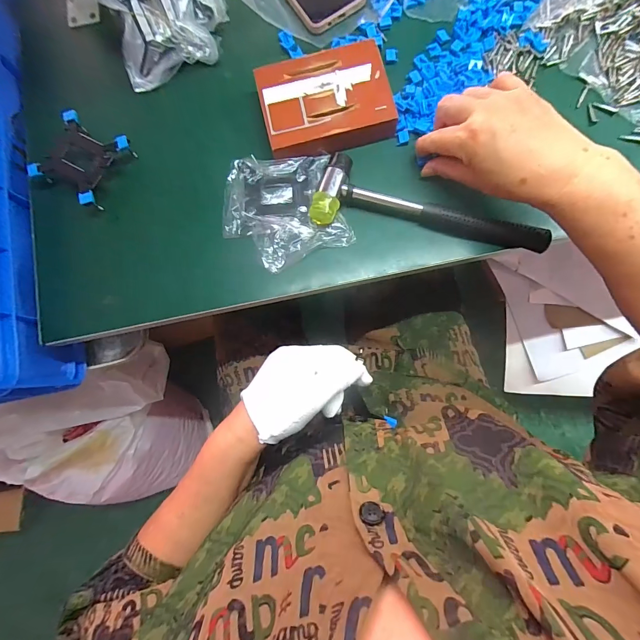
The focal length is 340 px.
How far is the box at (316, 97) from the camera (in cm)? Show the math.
Edges: (263, 117), (390, 87)
Actual size ~ 14.5 cm
Size in pixels = sqrt((390 - 263)**2 + (117 - 87)**2) = 130 px
Distance = focal length * actual size / size in pixels = 340 * 14.5 / 130 = 37.9 cm
